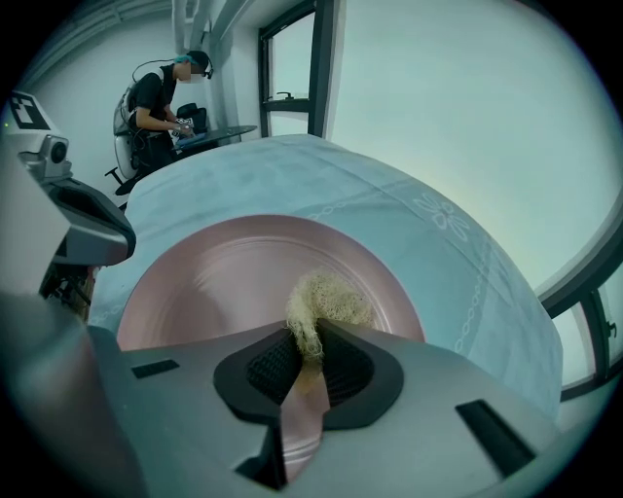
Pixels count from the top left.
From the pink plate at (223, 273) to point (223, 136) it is 119.6 centimeters.
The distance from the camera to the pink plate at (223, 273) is 14.1 centimeters.
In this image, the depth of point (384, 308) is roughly 11.9 centimeters.
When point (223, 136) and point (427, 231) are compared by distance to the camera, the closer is point (427, 231).
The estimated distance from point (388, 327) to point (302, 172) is 32.5 centimeters.
